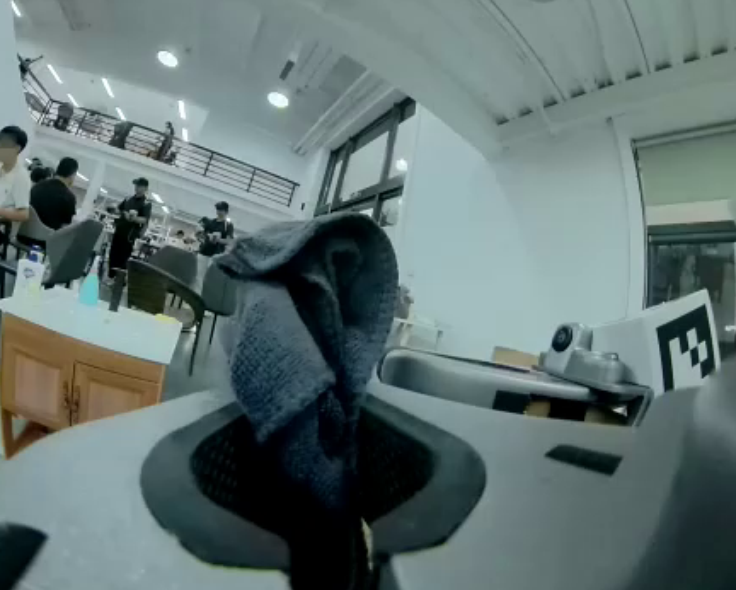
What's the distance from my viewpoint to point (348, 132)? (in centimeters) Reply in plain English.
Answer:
The z-distance from the camera to point (348, 132) is 522.4 cm.
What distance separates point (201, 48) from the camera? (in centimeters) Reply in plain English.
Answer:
Seen from the camera, point (201, 48) lies at a depth of 292.3 cm.
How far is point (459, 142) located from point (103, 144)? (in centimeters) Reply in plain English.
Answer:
distance from point (459, 142) to point (103, 144) is roughly 736.7 cm
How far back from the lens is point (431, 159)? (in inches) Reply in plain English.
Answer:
In camera coordinates, point (431, 159) has a depth of 117.1 in.
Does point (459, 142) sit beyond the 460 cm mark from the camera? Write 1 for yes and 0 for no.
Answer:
0
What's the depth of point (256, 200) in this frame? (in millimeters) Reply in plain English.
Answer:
Point (256, 200) lies at roughly 5909 mm from the camera.
